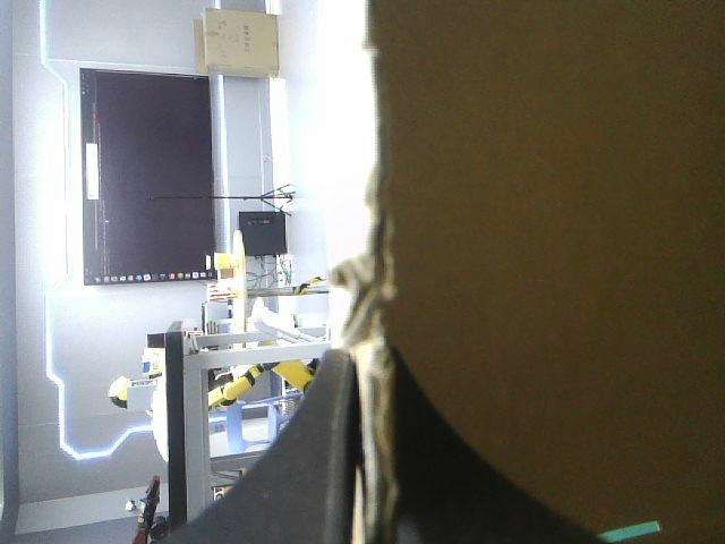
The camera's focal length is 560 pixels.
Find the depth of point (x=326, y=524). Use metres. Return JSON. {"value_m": 0.06}
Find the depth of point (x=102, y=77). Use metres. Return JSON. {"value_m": 5.36}
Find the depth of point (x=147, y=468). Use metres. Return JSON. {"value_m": 5.55}
